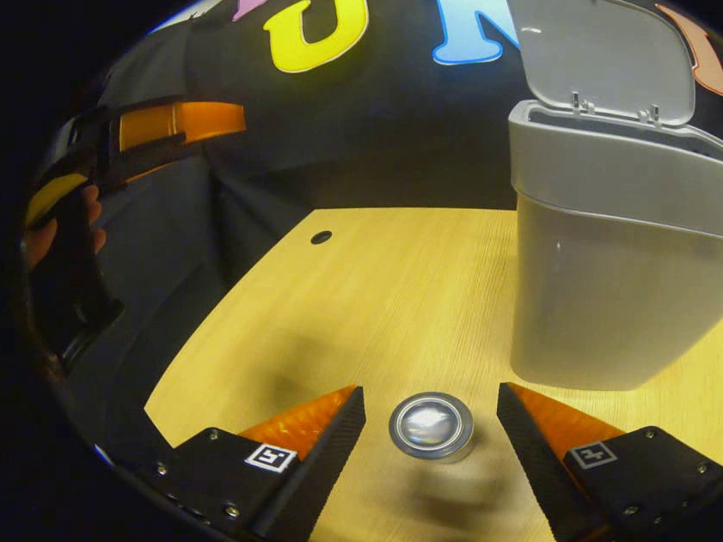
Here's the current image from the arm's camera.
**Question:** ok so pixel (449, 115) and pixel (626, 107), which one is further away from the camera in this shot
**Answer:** Pixel (449, 115).

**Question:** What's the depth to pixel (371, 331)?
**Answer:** 375 millimetres.

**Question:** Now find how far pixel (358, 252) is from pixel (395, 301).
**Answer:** 180 millimetres.

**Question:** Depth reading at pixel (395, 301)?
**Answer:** 407 millimetres.

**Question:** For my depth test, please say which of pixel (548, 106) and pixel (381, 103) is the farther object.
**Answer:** Pixel (381, 103).

